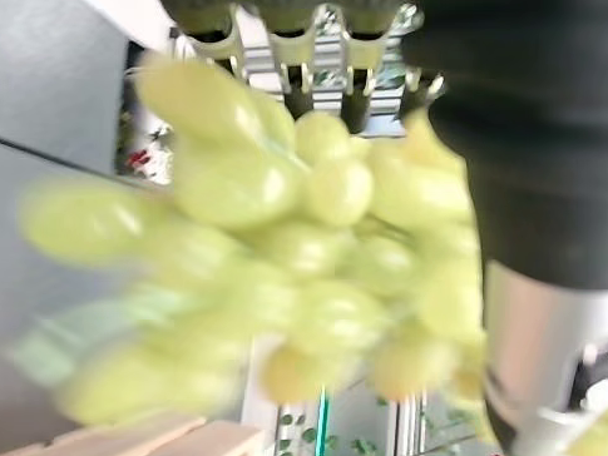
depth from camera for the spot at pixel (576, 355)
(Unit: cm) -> 6
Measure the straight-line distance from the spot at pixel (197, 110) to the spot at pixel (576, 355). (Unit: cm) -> 9
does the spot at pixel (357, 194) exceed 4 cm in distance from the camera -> Yes
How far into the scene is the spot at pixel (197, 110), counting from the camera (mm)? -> 97
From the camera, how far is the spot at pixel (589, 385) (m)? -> 0.06
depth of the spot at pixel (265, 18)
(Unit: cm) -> 11
